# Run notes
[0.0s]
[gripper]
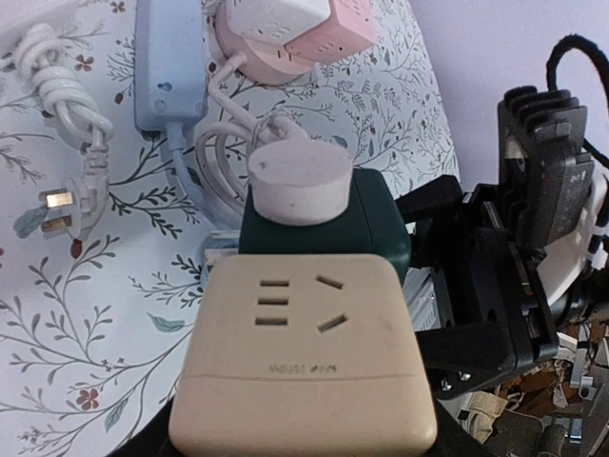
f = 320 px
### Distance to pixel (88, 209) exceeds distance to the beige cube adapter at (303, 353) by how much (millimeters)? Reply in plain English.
The gap is 79 mm.

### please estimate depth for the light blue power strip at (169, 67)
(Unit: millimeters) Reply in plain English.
Maybe 178 mm.

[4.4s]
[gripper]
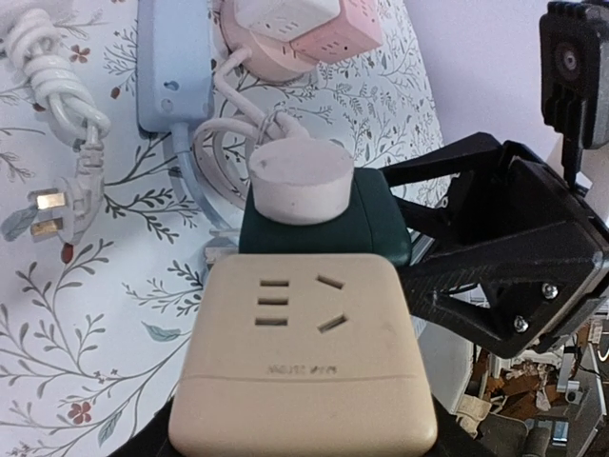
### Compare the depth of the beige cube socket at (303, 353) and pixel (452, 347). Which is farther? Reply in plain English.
Pixel (452, 347) is deeper.

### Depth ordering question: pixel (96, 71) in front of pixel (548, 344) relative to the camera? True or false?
false

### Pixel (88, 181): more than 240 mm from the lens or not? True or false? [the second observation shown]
false

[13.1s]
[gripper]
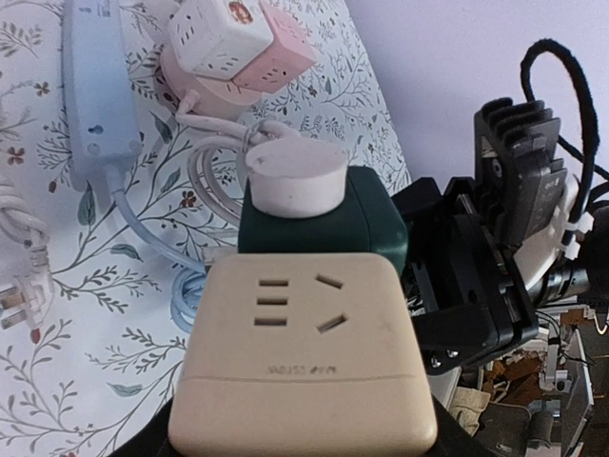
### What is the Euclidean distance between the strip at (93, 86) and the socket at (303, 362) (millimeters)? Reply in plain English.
227 mm

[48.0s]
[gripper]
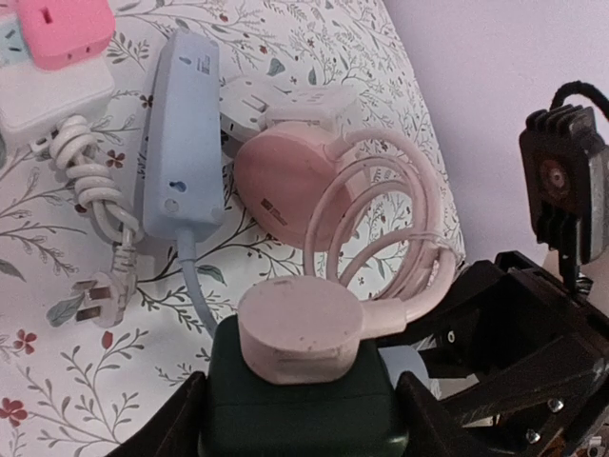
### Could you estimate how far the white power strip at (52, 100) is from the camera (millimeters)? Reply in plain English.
Roughly 141 mm from the viewpoint.

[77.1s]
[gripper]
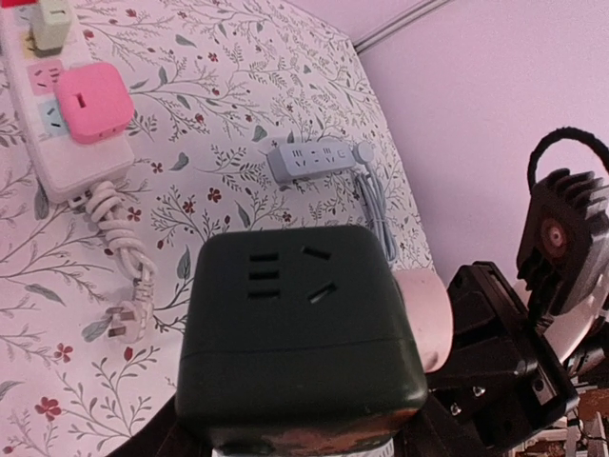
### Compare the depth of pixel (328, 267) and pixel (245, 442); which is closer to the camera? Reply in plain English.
Pixel (245, 442) is closer.

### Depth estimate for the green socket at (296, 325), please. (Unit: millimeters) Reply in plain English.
It's 70 mm away.

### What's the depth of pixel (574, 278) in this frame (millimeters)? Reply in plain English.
Close to 86 mm.

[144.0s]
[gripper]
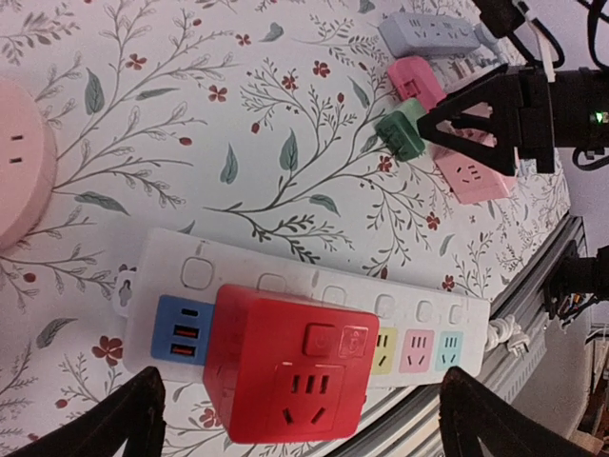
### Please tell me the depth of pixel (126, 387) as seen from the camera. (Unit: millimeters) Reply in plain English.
Its depth is about 75 mm.

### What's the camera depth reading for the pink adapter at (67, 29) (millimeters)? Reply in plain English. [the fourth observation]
Approximately 133 mm.

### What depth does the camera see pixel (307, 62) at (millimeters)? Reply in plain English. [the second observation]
Roughly 264 mm.

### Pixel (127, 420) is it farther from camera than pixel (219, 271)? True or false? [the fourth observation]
false

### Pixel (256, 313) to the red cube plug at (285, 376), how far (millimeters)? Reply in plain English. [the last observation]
Around 27 mm.

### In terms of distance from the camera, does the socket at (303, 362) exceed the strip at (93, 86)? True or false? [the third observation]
false

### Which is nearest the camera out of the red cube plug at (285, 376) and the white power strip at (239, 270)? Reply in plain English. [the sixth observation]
Closer: the red cube plug

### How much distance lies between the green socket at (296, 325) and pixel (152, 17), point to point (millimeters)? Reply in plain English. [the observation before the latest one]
roughly 423 mm

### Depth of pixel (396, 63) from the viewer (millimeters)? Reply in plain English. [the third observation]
625 mm.

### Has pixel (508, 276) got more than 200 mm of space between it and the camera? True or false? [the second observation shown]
false

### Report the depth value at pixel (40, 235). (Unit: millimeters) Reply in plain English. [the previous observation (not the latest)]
Roughly 195 mm from the viewpoint.

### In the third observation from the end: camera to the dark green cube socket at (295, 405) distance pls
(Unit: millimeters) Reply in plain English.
Maybe 75 mm.

